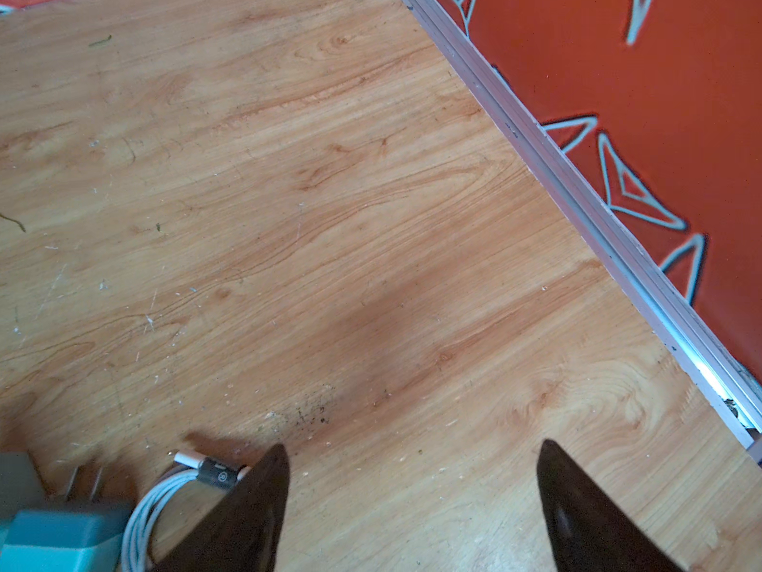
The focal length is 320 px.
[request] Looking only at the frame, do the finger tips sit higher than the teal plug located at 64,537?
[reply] yes
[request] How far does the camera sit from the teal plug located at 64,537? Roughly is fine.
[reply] around 155 mm
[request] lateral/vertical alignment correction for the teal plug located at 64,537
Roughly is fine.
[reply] left 169 mm; down 86 mm
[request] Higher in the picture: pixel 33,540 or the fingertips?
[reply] the fingertips
